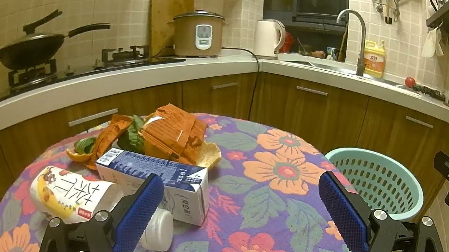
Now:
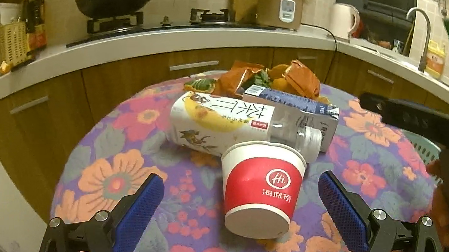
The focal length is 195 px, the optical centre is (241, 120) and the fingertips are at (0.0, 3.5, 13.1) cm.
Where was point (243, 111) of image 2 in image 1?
[75, 195]
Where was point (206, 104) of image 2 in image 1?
[51, 185]
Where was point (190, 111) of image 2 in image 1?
[40, 193]
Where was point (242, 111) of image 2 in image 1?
[74, 194]
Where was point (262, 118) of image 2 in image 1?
[88, 205]
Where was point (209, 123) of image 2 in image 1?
[51, 208]
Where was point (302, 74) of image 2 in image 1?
[168, 125]
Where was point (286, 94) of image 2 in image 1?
[142, 157]
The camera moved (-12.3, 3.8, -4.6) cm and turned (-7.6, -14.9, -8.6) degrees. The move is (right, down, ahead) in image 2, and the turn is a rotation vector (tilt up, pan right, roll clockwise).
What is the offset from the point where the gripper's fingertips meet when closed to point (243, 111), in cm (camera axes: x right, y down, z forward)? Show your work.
In image 1: (75, 195)
Lens distortion: too large to triangulate
Estimated depth ≈ 20.5 cm
Right of the camera = (x − centre x) × depth ÷ focal length = (243 − 241) × 20.5 ÷ 195 = 0.2 cm
Down from the camera = (y − centre y) × depth ÷ focal length = (111 − 120) × 20.5 ÷ 195 = -0.9 cm
Offset = (right, down, depth) − fingertips = (0.2, -0.9, 20.5) − (0.0, 3.5, 13.1) = (0.2, -4.4, 7.4) cm
If I closed now, would that point be between the fingertips? no
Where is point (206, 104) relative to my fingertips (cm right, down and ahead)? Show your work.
In image 1: (51, 185)
Lens distortion: too large to triangulate
Estimated depth ≈ 21.2 cm
Right of the camera = (x − centre x) × depth ÷ focal length = (206 − 241) × 21.2 ÷ 195 = -3.8 cm
Down from the camera = (y − centre y) × depth ÷ focal length = (104 − 120) × 21.2 ÷ 195 = -1.7 cm
Offset = (right, down, depth) − fingertips = (-3.8, -1.7, 21.2) − (0.0, 3.5, 13.1) = (-3.8, -5.2, 8.1) cm
If I closed now, would that point be between the fingertips? no
